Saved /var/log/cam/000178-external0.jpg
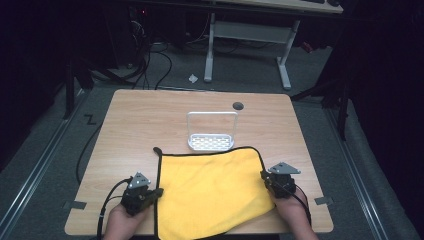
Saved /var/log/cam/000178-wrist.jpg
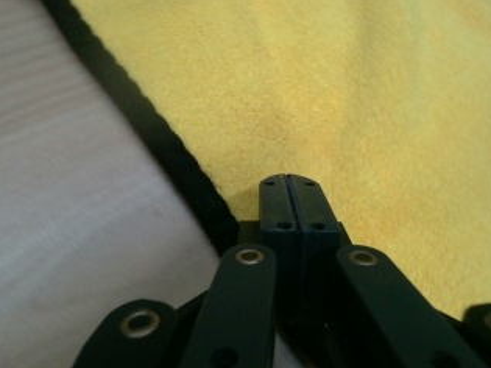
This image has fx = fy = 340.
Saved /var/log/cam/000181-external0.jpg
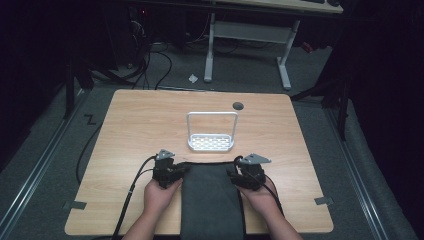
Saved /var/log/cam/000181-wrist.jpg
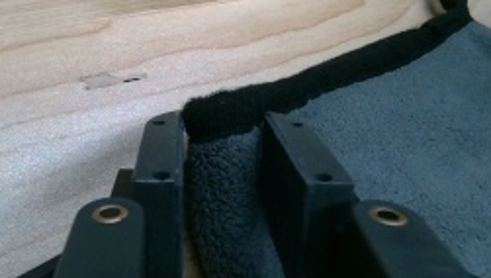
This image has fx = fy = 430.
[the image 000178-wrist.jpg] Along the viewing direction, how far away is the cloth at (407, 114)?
About 14.9 centimetres

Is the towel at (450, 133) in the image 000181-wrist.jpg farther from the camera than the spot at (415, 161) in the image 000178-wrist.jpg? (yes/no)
Yes

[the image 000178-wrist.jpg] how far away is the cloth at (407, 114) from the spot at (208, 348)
About 13.8 centimetres

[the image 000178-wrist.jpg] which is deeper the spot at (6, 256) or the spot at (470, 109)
The spot at (470, 109)

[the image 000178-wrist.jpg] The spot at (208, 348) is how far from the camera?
About 4.9 centimetres

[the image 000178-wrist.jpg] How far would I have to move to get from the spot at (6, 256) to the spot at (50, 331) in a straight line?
About 2.5 centimetres

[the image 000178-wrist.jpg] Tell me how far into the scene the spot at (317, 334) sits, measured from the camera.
About 8.3 centimetres

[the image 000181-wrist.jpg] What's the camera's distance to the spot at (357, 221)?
About 7.1 centimetres

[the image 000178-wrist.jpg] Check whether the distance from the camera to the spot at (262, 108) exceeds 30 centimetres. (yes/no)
No

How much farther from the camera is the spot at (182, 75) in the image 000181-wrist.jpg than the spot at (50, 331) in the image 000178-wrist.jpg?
4.0 centimetres

